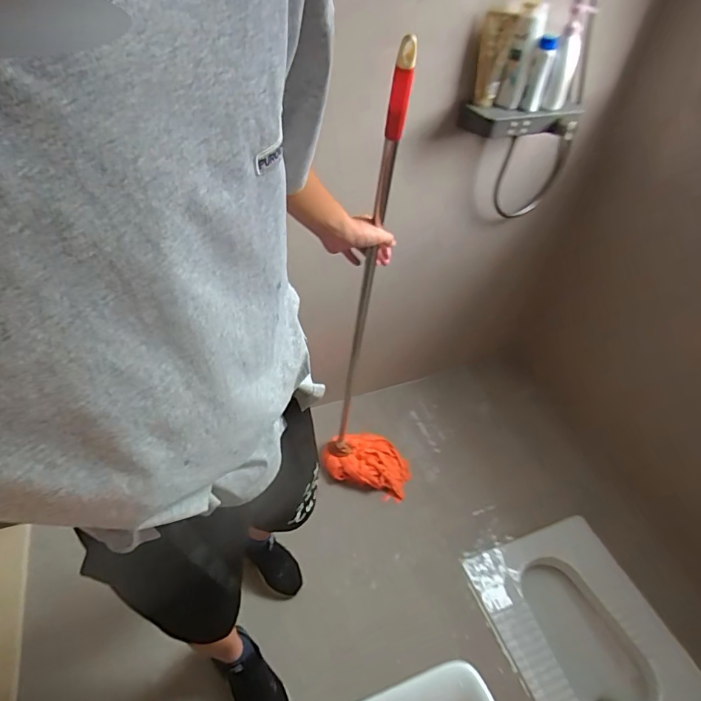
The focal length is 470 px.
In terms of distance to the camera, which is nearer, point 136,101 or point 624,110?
point 136,101

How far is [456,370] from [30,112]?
207.1cm

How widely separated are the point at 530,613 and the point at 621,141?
4.917 feet

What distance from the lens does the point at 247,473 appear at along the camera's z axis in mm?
532

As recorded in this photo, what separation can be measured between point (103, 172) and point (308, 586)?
1.366m

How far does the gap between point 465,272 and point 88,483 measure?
1.534 m

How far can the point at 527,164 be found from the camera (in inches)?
53.44

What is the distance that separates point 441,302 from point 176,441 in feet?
5.042

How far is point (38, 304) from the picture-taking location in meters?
0.214

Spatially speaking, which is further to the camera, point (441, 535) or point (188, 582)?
point (441, 535)

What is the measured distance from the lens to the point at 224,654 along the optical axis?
104.5 centimetres

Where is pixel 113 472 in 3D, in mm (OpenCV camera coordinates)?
(-150, 78, 297)

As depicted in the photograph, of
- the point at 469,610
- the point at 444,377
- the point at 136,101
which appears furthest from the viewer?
the point at 444,377

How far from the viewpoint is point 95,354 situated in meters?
0.248

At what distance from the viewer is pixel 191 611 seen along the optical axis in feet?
2.742

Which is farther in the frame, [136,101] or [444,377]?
[444,377]

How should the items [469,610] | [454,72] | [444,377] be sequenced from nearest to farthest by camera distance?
[454,72]
[469,610]
[444,377]

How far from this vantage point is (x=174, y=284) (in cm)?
26.5

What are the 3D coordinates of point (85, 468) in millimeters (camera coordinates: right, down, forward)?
(-159, 71, 281)

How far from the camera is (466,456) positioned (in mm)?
2025

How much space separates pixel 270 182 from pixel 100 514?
249 mm

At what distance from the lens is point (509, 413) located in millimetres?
2088

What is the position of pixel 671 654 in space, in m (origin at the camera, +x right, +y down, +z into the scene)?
(0.892, 0.845, 1.302)
